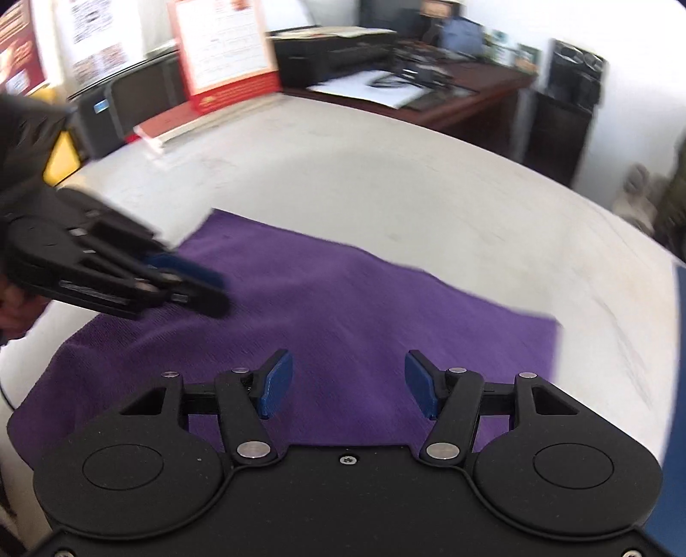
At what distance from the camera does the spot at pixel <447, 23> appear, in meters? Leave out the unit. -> 1.190
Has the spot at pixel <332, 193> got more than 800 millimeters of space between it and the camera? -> No
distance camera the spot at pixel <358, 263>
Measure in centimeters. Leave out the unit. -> 26.0
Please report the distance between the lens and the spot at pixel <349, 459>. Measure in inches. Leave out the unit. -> 2.2
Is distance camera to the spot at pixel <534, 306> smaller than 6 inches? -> No
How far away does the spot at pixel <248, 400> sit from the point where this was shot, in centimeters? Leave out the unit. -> 7.7
